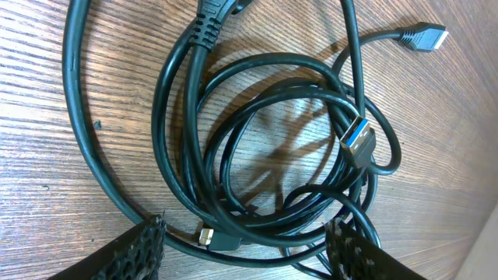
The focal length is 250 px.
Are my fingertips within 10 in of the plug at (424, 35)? yes
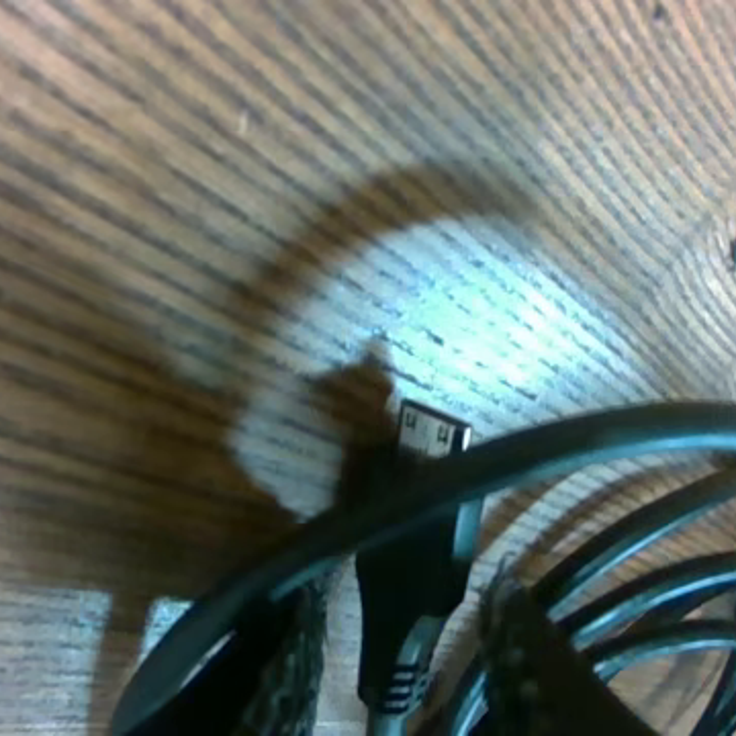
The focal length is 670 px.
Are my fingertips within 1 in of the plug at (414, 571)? yes
